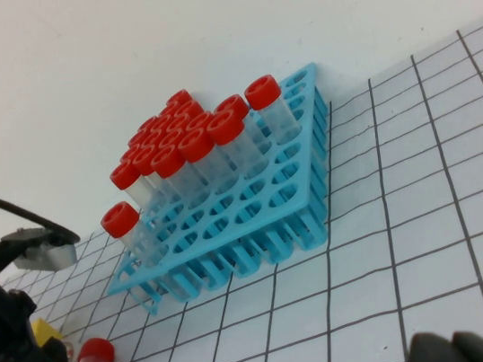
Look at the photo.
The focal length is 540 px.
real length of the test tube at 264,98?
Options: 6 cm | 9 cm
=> 6 cm
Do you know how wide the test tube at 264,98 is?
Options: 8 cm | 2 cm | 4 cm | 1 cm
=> 2 cm
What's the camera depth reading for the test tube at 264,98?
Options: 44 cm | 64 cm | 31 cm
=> 44 cm
